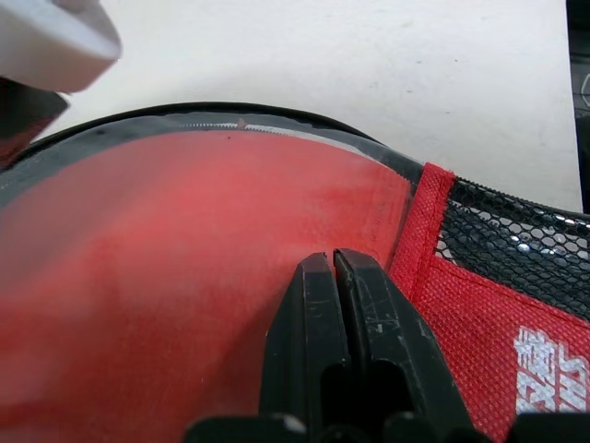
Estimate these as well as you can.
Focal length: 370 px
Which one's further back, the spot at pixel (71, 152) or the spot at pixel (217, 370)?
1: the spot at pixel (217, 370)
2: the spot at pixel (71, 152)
2
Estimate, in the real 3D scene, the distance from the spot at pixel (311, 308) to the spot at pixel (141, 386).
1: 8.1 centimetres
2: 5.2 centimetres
2
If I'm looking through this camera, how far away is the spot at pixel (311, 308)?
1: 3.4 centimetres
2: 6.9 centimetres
2
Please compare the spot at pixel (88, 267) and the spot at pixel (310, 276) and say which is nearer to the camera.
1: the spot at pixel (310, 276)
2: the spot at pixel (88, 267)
1
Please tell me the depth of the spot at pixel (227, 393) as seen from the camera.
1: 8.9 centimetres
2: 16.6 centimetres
1
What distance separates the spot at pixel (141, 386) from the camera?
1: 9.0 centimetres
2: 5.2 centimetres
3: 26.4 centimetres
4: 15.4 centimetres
1
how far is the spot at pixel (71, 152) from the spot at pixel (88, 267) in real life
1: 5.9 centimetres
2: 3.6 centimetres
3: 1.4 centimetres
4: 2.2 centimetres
1
